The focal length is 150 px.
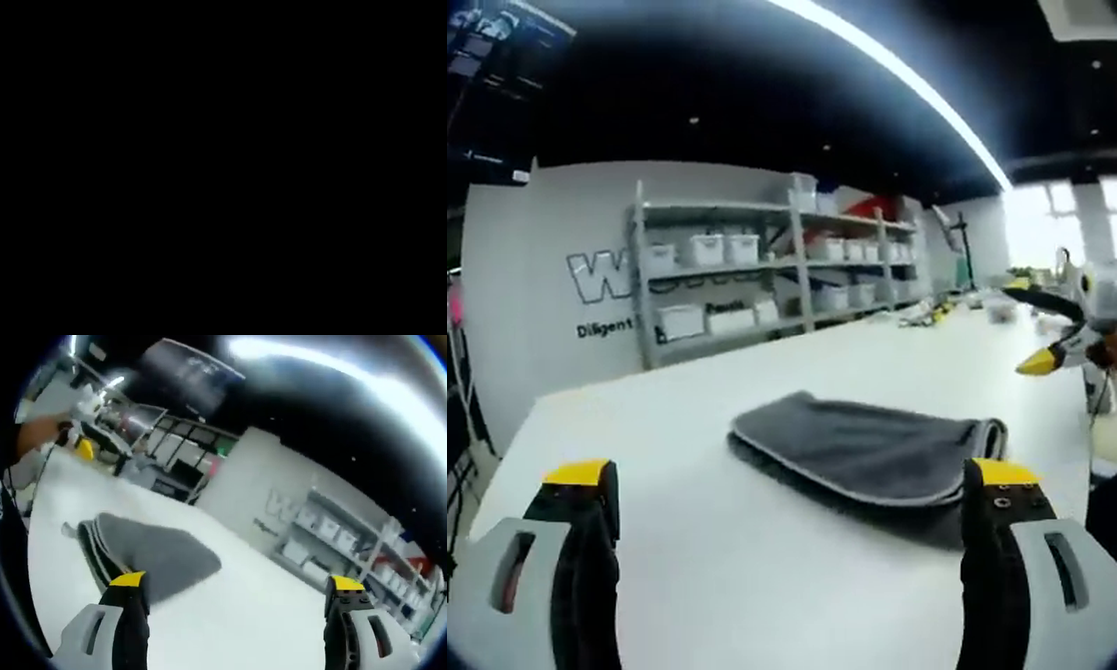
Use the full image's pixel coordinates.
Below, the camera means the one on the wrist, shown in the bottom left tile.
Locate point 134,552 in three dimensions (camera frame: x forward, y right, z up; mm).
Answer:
(217, -149, -81)

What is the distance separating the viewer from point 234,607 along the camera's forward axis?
0.914 ft

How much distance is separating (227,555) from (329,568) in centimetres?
257.5

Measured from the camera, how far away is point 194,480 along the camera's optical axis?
11.951 ft

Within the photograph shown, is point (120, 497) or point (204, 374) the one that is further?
point (204, 374)

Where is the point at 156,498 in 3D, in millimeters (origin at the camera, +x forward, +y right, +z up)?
(749, -346, 22)

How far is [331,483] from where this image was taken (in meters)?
2.451

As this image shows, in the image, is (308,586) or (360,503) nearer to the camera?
(308,586)

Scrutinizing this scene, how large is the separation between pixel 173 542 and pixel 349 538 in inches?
90.79

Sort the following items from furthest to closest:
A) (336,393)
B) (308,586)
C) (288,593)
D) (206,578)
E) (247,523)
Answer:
(247,523), (336,393), (308,586), (288,593), (206,578)

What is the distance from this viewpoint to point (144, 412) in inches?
24.09

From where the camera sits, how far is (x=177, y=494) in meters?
2.706

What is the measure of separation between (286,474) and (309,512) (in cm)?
99.4

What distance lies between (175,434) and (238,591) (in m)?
5.268

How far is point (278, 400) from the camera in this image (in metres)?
2.174

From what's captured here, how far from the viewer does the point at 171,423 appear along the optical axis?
16.008 ft

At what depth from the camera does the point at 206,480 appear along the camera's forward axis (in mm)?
2957

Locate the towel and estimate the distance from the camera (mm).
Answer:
[153, 547], 274 mm
